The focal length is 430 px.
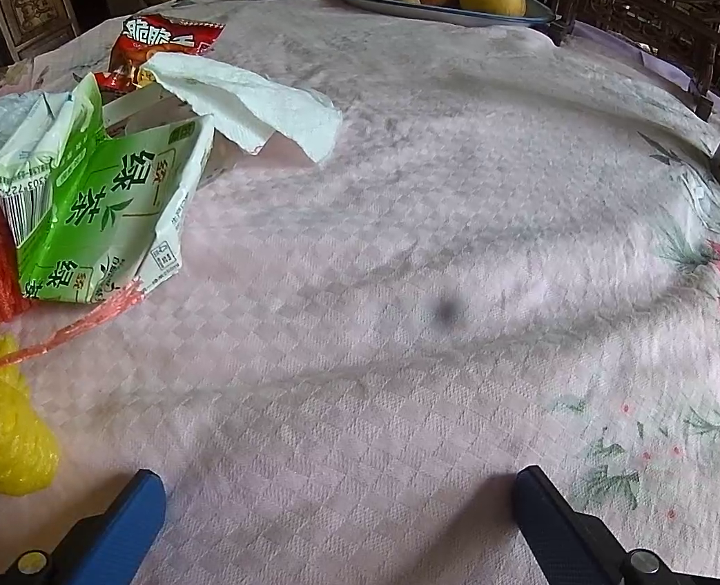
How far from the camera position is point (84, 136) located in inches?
5.80

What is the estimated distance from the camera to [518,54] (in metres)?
0.348

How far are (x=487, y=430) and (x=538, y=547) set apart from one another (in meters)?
0.037

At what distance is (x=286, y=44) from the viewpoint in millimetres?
328

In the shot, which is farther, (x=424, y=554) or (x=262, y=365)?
(x=262, y=365)

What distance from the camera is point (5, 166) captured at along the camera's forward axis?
0.096m

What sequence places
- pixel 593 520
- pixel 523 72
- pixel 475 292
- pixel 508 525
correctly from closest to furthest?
pixel 593 520
pixel 508 525
pixel 475 292
pixel 523 72

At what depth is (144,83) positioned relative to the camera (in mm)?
232

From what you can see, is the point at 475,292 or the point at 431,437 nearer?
the point at 431,437

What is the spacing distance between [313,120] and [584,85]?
0.914 feet

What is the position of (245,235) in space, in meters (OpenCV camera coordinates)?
(-0.045, -0.023, 0.164)

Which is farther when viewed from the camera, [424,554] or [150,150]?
[150,150]

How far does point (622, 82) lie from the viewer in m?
0.354

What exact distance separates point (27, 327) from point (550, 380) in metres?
0.197

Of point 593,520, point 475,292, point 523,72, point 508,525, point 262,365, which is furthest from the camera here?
point 523,72

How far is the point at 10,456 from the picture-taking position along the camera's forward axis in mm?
79

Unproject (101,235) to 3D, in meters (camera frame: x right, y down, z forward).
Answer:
(-0.098, -0.025, 0.141)

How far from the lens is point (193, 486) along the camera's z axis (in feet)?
0.318

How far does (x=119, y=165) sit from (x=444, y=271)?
140 millimetres

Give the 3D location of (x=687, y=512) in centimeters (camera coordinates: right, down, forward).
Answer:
(10.9, 6.6, 9.4)

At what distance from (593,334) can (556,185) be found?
0.095m

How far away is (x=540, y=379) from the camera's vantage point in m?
0.123

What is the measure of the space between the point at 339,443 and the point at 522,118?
0.770 ft
